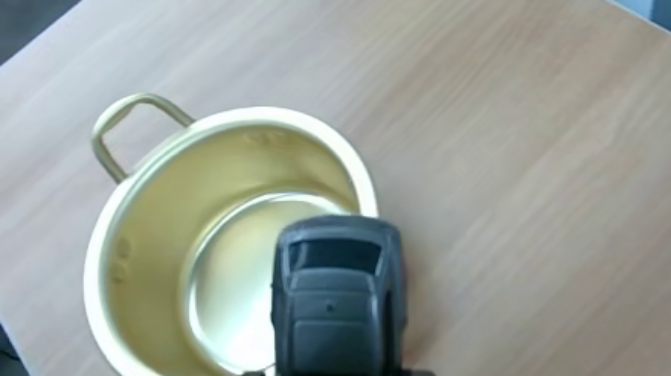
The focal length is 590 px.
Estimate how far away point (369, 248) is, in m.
0.109
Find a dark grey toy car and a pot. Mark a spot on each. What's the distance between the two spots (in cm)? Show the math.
Dark grey toy car: at (337, 350), depth ≈ 10.4 cm
Pot: at (142, 221), depth ≈ 35.1 cm
Gap in the image plane ≈ 14.6 cm
Depth gap = 35.1 - 10.4 = 24.7 cm
Straight-line distance = √(gap in the image plane² + depth gap²) = √(14.6² + 24.7²) = 28.7 cm
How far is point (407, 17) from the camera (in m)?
0.435
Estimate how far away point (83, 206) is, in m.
0.435
